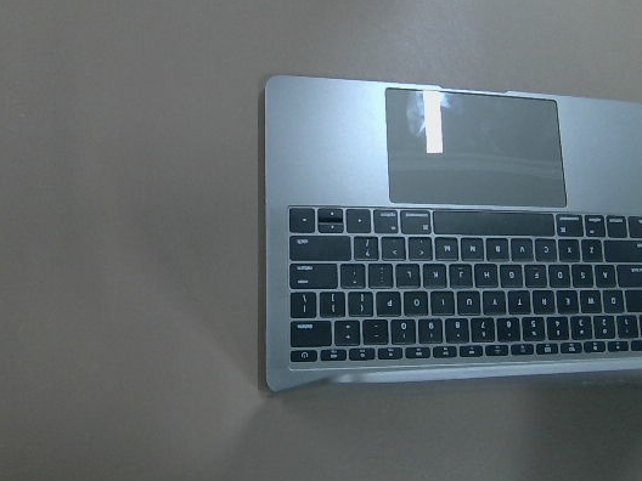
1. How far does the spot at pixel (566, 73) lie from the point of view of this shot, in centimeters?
approximately 44.5 centimeters
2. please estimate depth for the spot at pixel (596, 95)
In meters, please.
approximately 0.447 meters
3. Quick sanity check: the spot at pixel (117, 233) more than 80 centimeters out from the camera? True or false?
false
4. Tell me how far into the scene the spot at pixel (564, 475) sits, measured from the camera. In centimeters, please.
approximately 38.5 centimeters
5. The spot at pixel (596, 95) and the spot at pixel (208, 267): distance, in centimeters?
approximately 33.1 centimeters
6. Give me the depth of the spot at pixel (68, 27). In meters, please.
approximately 0.378 meters
